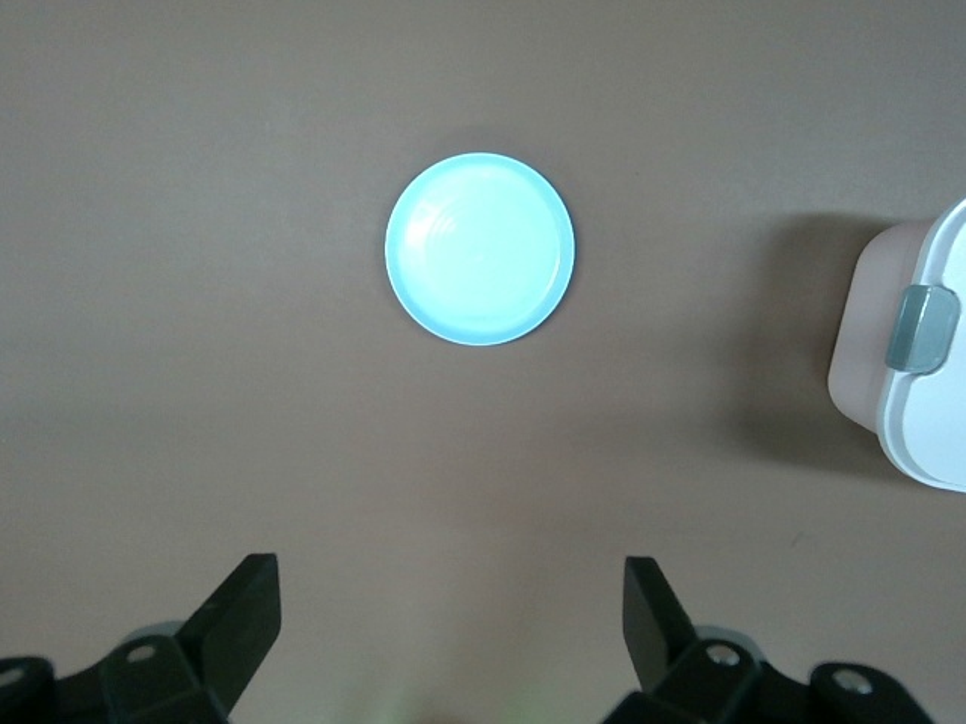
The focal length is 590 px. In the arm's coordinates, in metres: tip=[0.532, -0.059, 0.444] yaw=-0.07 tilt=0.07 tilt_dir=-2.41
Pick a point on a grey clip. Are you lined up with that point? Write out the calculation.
Grey clip: pixel (921, 329)
Where the gripper would land: (498, 369)
Offset right in the image ≈ 0.317 m
Offset up in the image ≈ 0.049 m
Image right, in the arm's axes = (cos(yaw), sin(yaw)) = (cos(-0.07), sin(-0.07)) = (0.998, -0.070)
Image up, in the arm's axes = (-sin(yaw), cos(yaw)) = (0.070, 0.998)
Move = offset right * image right + offset up * image up = 0.317 * (0.998, -0.070) + 0.049 * (0.070, 0.998) = (0.320, 0.027) m
Goal = tip + move = (0.532, -0.059) + (0.320, 0.027) = (0.852, -0.032) m
Distance to move = sqrt(0.320^2 + 0.027^2) = 0.321 m
Lined up (within 0.02 m)? 0.321 >= 0.02, so no
